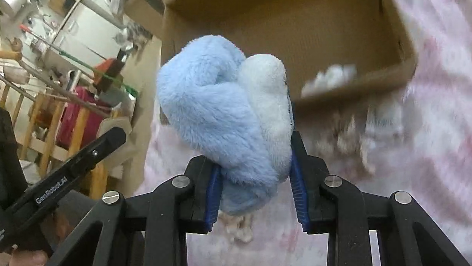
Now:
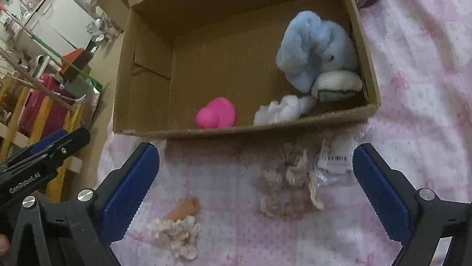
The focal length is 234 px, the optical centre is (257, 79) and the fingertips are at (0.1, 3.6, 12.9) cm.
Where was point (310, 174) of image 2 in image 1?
[360, 140]
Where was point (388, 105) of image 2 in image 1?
[424, 67]
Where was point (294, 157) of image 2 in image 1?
[343, 125]
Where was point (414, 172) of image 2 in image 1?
[456, 130]
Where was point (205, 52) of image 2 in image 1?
[244, 39]
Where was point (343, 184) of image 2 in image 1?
[391, 147]
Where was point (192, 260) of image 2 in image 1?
[248, 242]
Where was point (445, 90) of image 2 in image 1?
out of view
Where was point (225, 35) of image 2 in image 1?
[260, 21]
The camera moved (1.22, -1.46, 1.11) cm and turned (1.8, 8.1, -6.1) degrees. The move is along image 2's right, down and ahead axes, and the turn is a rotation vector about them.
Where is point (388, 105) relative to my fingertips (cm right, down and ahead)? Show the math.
Match in image 1: (424, 67)
Lens distortion: too large to triangulate
Depth ≈ 22.2 cm
Right of the camera ≈ 14.1 cm
Down from the camera ≈ 2.8 cm
Offset = (right, down, depth) - fingertips = (14.1, 2.8, 22.2) - (0.1, 3.6, 12.9) = (14.0, -0.8, 9.3) cm
Between the fingers? no
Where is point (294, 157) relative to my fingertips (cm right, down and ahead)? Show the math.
Match in image 1: (343, 125)
Lens distortion: small
With the camera's turn undone = (343, 125) rotated by (-1.8, -8.1, 6.1) degrees = (302, 138)
Parallax in y = 138 - 157 = -19 px
Pixels from centre = 138 - 79 = 59 px
Depth = (focal length × move down - pixels from centre × move ahead) / parallax = (234 × (-1.46) - 59 × 1.11) / (-19) = (-341.64 - 65.49) / (-19) = -407.13 / (-19) = 21.4 cm
Right of the camera ≈ 3.6 cm
Down from the camera ≈ 7.5 cm
Offset = (right, down, depth) - fingertips = (3.6, 7.5, 21.4) - (0.1, 3.6, 12.9) = (3.5, 3.9, 8.5) cm
Between the fingers? no
